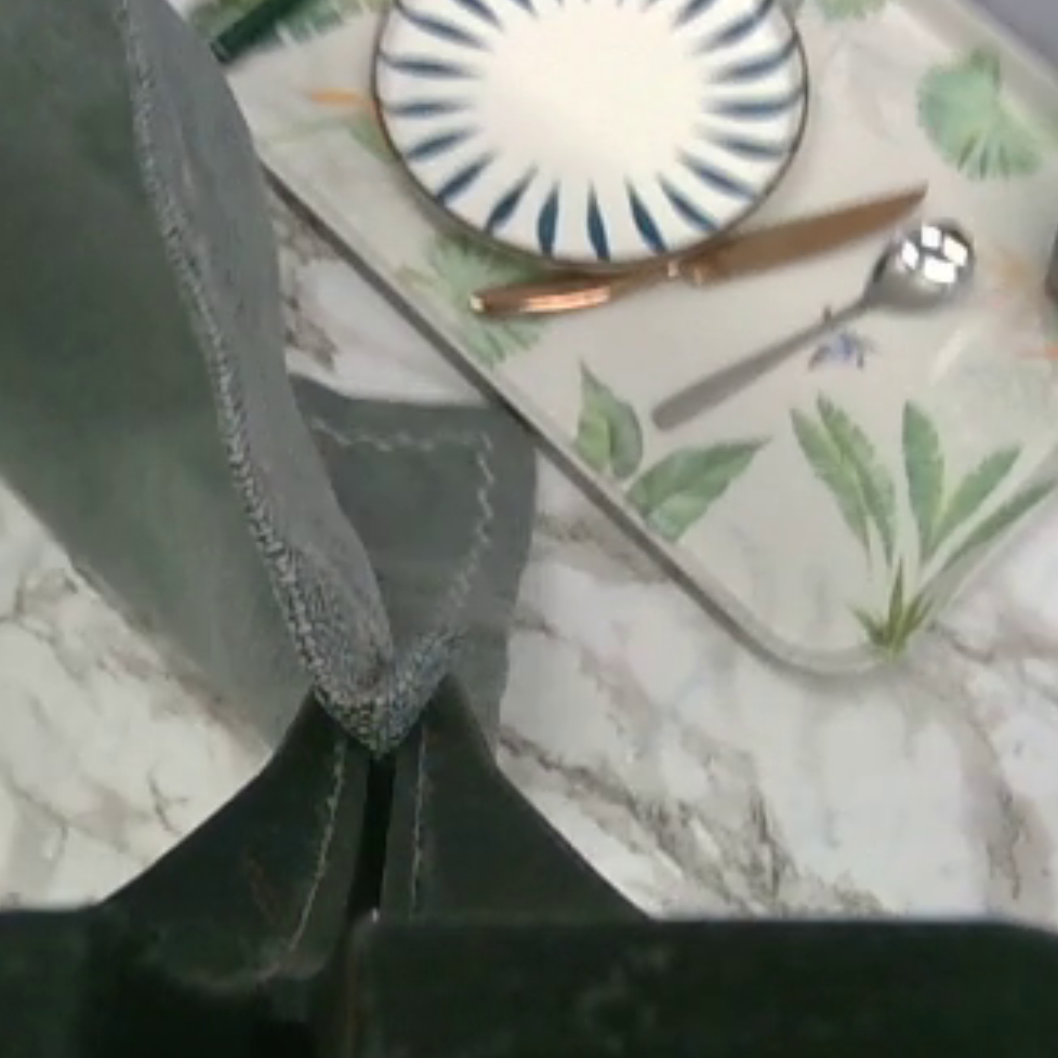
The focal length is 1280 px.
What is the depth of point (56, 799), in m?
0.516
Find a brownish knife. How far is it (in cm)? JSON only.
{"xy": [702, 261], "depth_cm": 57.7}
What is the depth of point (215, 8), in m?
0.620
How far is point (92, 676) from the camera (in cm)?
53.1
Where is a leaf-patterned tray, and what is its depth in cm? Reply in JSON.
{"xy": [881, 517], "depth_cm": 54.9}
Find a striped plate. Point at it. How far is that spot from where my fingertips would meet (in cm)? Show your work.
Where the fingertips would meet: at (398, 691), depth ≈ 14.9 cm
Striped plate: at (595, 79), depth ≈ 60.2 cm
Ahead = object depth - fingertip depth = 60.2 - 14.9 = 45.3 cm
Right of the fingertips ≈ 7.5 cm
Down from the fingertips ≈ -22.9 cm
Straight-line distance = √(ahead² + right² + down²) = √(45.3² + 7.5² + (-22.9)²) = 51.3 cm
